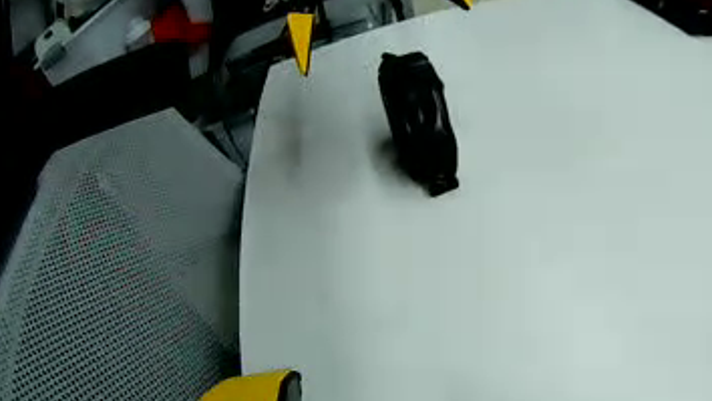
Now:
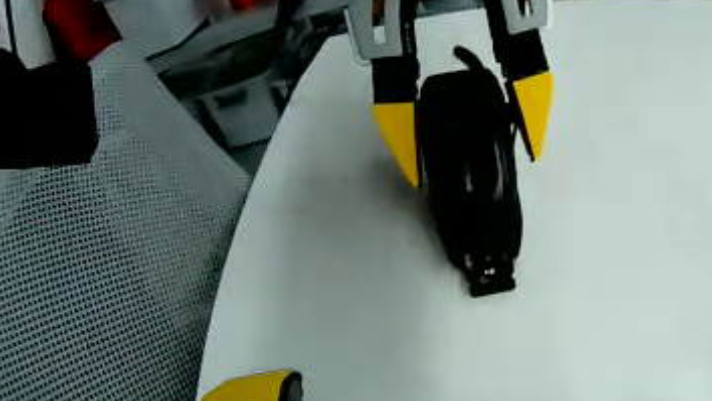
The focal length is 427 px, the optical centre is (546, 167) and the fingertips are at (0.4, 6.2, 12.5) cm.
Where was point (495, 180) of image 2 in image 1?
[442, 112]
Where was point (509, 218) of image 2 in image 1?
[449, 149]
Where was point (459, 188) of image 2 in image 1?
[415, 122]
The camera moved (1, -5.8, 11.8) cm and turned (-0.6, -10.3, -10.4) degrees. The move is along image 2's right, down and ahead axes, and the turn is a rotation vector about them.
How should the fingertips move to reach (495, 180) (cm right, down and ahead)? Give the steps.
In image 1: (442, 112)
Lens distortion: small
Corrected for the turn = (442, 112) rotated by (0.6, 10.3, 10.4) degrees = (532, 98)
Disparity in y = 98 - 180 = -82 px
Pixels from centre = 98 - 167 = -69 px
Depth = (focal length * move down - pixels from centre * move ahead) / disparity = (427 * (-5.8) - (-69) * 11.8) / (-82) = (-2476.6 - (-814.2)) / (-82) = -1662.4 / (-82) = 20.3 cm
Right of the camera = (x - centre x) * depth / focal length = (495 - 546) * 20.3 / 427 = -2.4 cm
Down from the camera = (y - centre y) * depth / focal length = (180 - 167) * 20.3 / 427 = 0.6 cm
From the fingertips = (right, down, depth) - fingertips = (-2.4, 0.6, 20.3) - (0.4, 6.2, 12.5) = (-2.8, -5.6, 7.8) cm
Is that point where the fingertips would close? no
